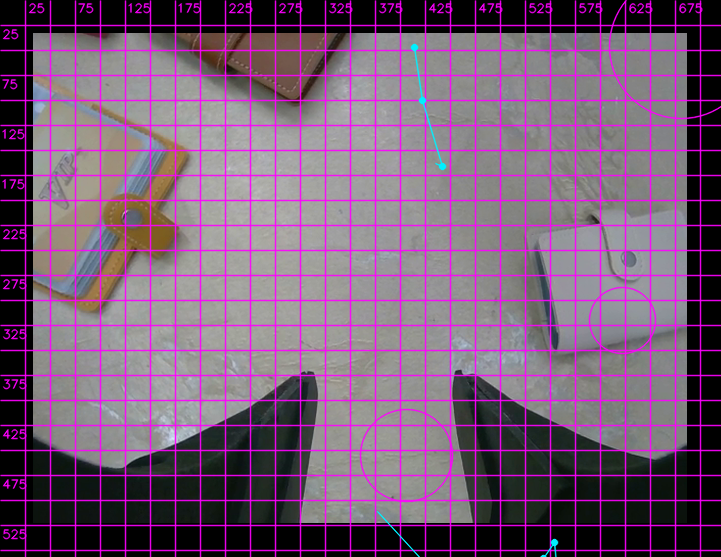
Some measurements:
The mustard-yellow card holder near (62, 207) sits 9.5 inches from the camera.
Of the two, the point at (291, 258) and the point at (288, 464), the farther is the point at (291, 258).
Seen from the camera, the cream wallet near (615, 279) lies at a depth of 10.0 inches.
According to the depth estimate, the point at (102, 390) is 9.6 inches from the camera.
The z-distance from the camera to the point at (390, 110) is 10.9 inches.
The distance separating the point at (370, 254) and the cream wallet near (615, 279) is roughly 5.8 inches.
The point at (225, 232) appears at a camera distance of 10.2 inches.
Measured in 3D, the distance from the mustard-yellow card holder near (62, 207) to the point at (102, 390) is 3.9 inches.
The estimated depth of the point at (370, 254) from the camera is 10.5 inches.
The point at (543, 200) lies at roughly 11.0 inches from the camera.
